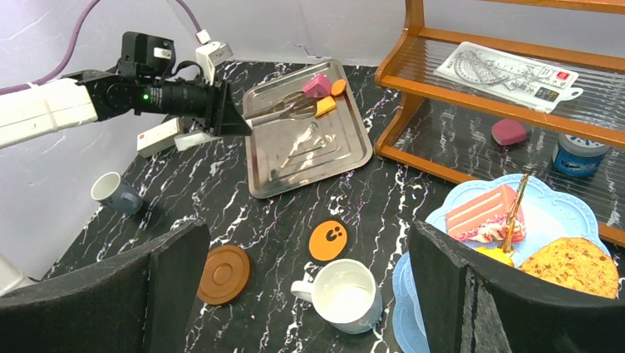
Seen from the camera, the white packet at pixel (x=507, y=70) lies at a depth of 20.2 inches.
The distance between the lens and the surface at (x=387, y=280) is 21.8 inches.
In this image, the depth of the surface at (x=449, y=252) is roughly 4.1 inches.
